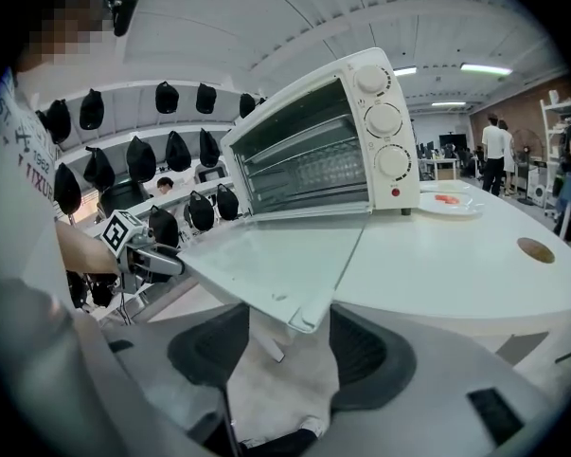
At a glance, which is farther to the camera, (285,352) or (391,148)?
(285,352)

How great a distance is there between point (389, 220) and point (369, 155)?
0.097 meters

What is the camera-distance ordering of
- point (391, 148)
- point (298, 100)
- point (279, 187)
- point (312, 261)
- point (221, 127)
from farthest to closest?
point (221, 127), point (279, 187), point (298, 100), point (391, 148), point (312, 261)

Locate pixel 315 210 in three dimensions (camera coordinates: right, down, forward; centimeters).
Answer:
(5.3, -3.1, 24.6)

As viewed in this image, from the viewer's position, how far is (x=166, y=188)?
177.5 centimetres

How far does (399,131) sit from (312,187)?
385 mm

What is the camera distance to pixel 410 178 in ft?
0.509

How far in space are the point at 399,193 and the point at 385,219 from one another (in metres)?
0.046

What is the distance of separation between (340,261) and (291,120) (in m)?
0.296

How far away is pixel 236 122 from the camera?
5.260ft

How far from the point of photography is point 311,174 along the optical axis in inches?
19.74

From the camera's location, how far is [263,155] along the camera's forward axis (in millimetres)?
337

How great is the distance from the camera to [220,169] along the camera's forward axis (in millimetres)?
1238

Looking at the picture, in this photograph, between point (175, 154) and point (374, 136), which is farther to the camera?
point (175, 154)

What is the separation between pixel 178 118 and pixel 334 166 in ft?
5.478

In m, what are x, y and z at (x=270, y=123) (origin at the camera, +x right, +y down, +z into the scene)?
(-0.035, -0.232, 0.276)

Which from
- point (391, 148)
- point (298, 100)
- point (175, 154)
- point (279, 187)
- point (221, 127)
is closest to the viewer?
point (391, 148)

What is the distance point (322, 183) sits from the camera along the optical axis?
48.8 cm

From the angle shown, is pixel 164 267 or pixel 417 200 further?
pixel 164 267

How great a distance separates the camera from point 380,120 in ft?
0.471

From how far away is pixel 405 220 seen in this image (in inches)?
7.20

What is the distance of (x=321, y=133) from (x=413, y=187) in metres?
0.185

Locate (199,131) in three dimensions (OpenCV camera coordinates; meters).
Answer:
(-0.614, -0.689, 0.820)
